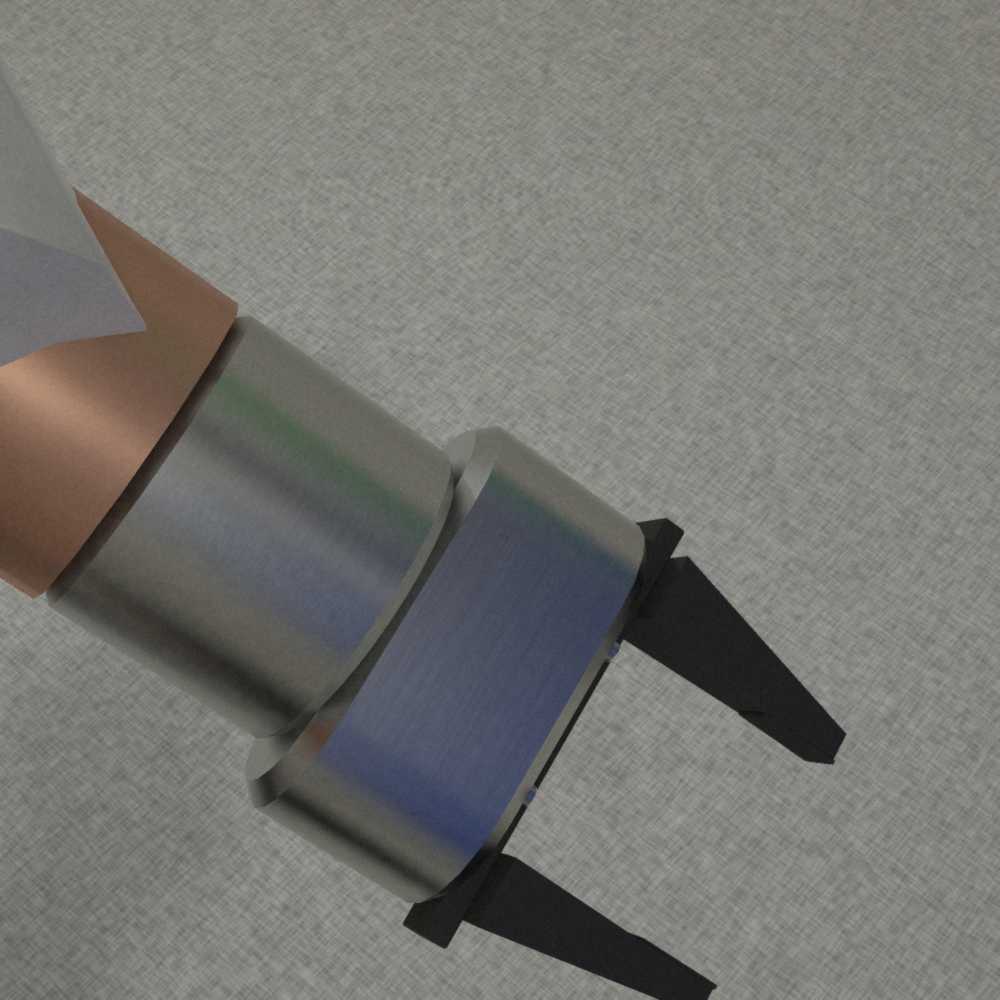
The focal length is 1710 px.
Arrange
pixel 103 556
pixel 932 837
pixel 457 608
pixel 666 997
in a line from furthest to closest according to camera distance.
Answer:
pixel 932 837
pixel 666 997
pixel 457 608
pixel 103 556

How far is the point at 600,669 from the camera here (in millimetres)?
359

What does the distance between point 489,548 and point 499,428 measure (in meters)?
0.030

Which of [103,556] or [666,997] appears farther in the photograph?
[666,997]

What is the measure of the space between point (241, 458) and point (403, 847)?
0.083 m

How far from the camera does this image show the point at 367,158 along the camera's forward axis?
1.509 m

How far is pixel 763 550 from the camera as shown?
1286 millimetres

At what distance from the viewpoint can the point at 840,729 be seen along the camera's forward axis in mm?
379

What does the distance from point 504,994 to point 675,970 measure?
77.9cm

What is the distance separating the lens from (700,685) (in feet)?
1.261

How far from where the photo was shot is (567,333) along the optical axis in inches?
55.12

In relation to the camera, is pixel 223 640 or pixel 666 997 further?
pixel 666 997

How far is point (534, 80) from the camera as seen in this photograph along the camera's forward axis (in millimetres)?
1560

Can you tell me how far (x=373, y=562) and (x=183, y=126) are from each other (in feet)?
4.239

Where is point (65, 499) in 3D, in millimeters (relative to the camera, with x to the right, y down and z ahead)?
(-77, 0, 303)

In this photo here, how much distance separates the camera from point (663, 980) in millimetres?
358

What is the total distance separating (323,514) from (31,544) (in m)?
0.053

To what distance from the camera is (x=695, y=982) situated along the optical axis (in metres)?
0.361

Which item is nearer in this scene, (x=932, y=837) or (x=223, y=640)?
(x=223, y=640)

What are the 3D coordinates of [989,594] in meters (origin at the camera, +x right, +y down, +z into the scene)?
(0.362, 0.070, 1.263)

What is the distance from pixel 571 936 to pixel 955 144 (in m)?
1.292

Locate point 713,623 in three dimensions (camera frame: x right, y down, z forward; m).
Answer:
(0.045, 0.026, 0.363)

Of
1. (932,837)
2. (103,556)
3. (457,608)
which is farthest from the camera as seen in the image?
(932,837)
